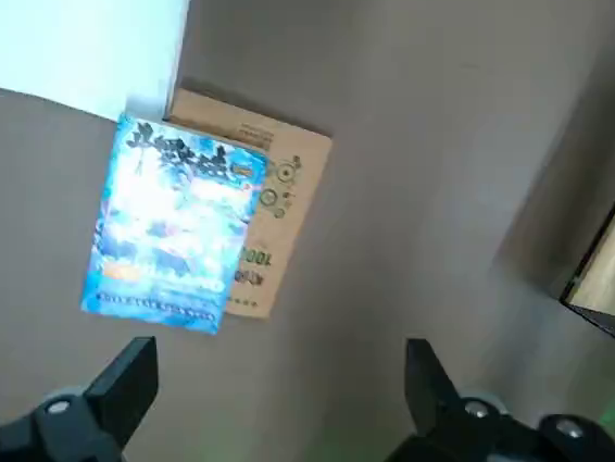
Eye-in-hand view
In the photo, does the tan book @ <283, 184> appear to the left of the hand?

yes

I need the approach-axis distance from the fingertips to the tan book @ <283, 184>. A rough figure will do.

0.31m.

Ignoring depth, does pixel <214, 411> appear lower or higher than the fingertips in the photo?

Lower.

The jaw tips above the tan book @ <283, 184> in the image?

No.

